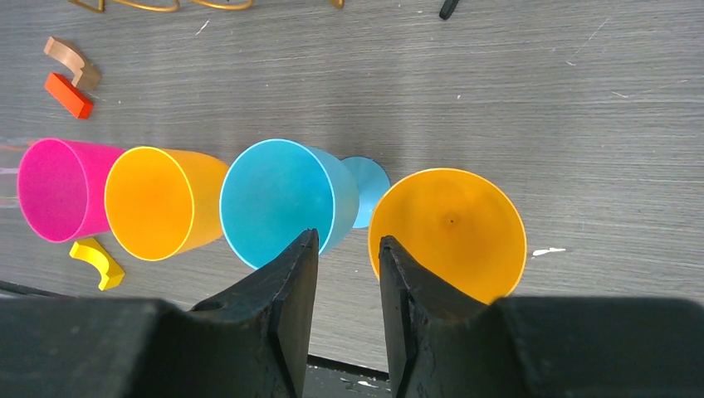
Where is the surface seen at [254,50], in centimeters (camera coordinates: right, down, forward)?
(-11.3, -17.0, 40.5)

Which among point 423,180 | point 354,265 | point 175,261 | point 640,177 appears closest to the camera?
point 423,180

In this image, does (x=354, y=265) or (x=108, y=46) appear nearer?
(x=354, y=265)

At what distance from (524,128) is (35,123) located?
26.13 inches

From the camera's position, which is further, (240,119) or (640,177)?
(240,119)

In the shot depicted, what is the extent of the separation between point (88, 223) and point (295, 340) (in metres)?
0.27

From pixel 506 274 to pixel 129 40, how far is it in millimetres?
522

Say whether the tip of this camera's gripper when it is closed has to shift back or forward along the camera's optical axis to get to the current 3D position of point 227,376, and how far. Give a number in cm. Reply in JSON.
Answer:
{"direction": "back", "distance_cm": 9.7}

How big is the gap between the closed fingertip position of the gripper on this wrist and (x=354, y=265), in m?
0.24

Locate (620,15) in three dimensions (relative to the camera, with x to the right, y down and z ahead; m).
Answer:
(0.222, -0.154, 0.296)

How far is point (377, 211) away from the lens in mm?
205

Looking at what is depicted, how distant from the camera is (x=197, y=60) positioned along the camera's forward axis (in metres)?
0.43

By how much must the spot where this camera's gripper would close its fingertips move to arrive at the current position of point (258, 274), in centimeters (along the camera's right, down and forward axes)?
(-2.3, 0.3, -5.2)

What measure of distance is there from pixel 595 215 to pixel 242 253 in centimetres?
29.7

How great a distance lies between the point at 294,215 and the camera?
290mm

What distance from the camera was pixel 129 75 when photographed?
46.6 centimetres

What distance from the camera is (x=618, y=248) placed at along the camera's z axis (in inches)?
12.19

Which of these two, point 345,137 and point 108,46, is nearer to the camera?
point 345,137

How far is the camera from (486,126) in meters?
0.34

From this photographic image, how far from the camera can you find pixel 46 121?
1.710 ft

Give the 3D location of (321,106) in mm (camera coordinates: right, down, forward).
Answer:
(-35, -101, 385)

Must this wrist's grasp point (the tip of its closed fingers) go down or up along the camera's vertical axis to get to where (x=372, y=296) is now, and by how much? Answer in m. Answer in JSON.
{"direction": "down", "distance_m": 0.086}

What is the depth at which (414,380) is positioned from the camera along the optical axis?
64 mm

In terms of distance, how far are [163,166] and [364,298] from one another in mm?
234

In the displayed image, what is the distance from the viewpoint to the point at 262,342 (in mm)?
61

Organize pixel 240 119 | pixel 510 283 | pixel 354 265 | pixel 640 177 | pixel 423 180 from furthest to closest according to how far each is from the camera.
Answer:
pixel 240 119 → pixel 354 265 → pixel 640 177 → pixel 423 180 → pixel 510 283

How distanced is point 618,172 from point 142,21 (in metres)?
0.56
